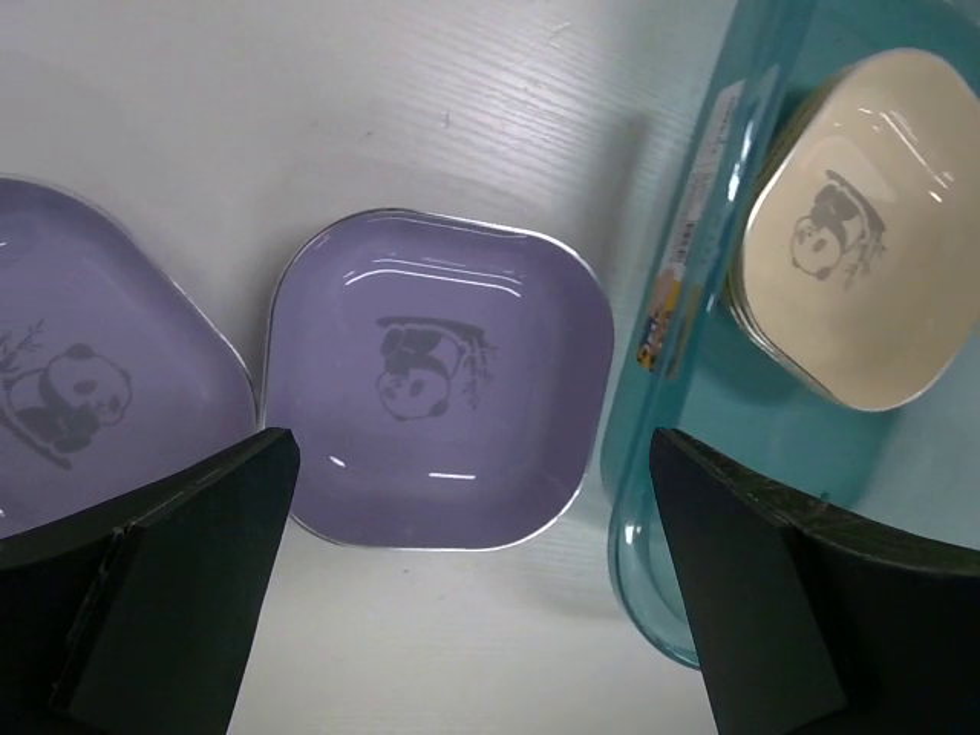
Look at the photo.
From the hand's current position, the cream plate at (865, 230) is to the right.
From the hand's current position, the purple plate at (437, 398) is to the left.
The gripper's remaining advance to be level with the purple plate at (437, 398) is 0.090 metres.
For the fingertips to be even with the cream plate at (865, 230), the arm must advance 0.168 metres.
